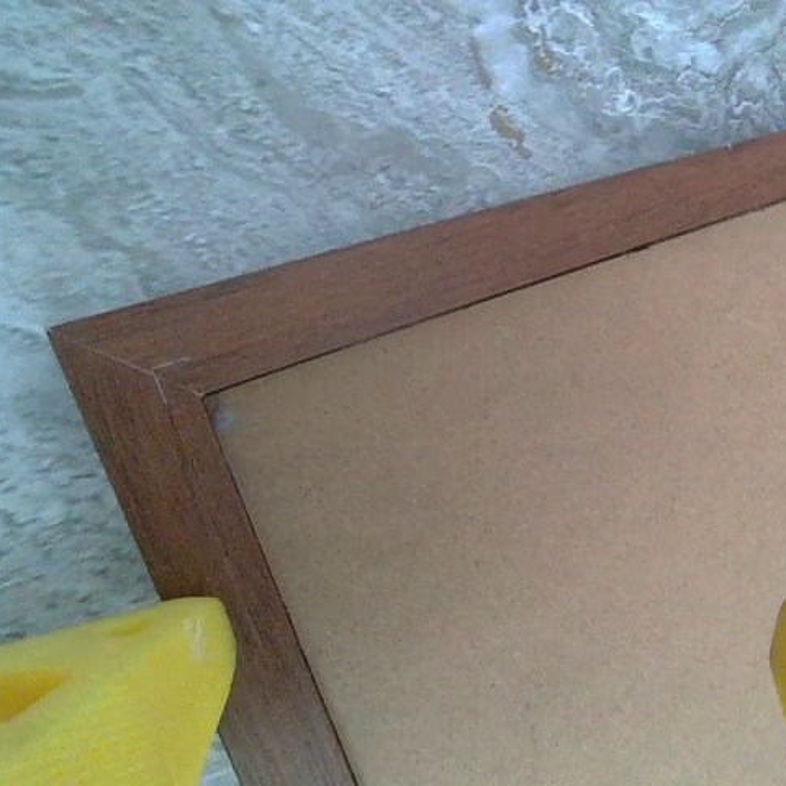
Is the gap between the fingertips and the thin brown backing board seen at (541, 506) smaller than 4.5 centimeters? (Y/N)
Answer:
Y.
